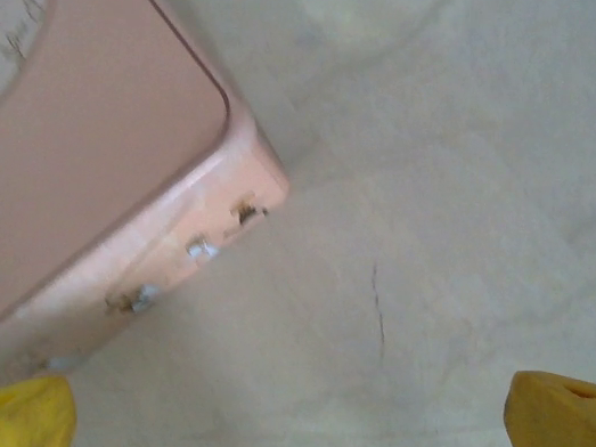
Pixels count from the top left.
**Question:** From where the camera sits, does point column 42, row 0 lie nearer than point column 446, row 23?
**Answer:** yes

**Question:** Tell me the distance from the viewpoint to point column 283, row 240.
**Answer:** Estimated at 21.4 cm.

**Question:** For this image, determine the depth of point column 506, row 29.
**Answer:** Point column 506, row 29 sits about 21.3 cm away.

